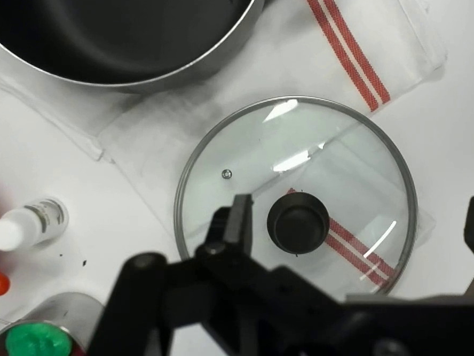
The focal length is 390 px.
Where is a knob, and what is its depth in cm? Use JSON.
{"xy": [298, 223], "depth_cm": 36.7}
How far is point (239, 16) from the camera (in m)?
0.39
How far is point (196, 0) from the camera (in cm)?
39.8
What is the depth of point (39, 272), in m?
0.41
